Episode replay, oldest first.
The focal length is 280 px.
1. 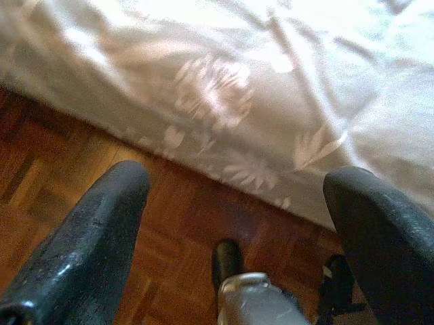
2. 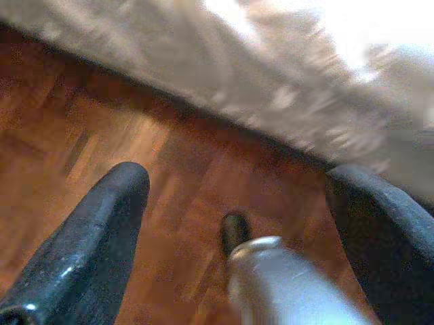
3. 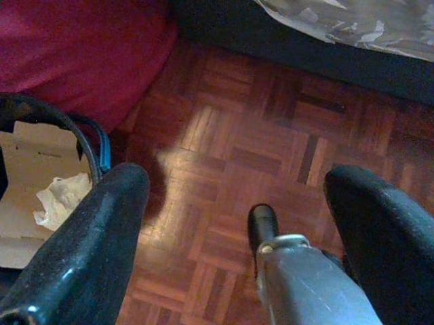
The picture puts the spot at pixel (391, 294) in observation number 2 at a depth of sixty-seven millimetres.
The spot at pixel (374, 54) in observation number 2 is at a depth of one hundred ninety-three millimetres.
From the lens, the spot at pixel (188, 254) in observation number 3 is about six hundred thirty-three millimetres away.
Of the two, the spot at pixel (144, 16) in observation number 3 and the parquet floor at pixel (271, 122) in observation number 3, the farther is the parquet floor at pixel (271, 122) in observation number 3.
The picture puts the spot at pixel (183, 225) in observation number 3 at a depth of six hundred thirty-nine millimetres.
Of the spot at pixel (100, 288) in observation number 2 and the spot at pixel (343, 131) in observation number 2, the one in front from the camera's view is the spot at pixel (100, 288) in observation number 2.
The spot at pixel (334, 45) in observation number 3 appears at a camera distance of four hundred sixty-four millimetres.
